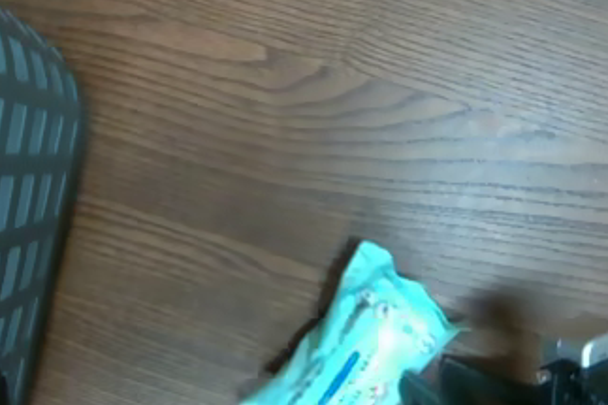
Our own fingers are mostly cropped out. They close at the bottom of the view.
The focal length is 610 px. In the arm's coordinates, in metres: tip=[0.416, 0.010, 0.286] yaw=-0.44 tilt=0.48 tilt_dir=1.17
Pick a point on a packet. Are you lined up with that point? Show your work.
Packet: at (356, 355)
Spot straight below the gripper: (328, 240)
Gap right in the picture ≈ 0.017 m
Gap up in the picture ≈ -0.063 m
Picture right, in the arm's axes = (cos(yaw), sin(yaw)) = (cos(-0.44), sin(-0.44)) = (0.905, -0.426)
Picture up, in the arm's axes = (-sin(yaw), cos(yaw)) = (0.426, 0.905)
Move = gap right × picture right + gap up × picture up = 0.017 × (0.905, -0.426) + (-0.063) × (0.426, 0.905) = (-0.011, -0.064) m
Target = tip + move = (0.416, 0.010) + (-0.011, -0.064) = (0.405, -0.054) m
Distance to move = √((-0.011)² + (-0.064)²) = 0.065 m
Lined up (within 0.02 m)? 0.065 ≥ 0.02, so no
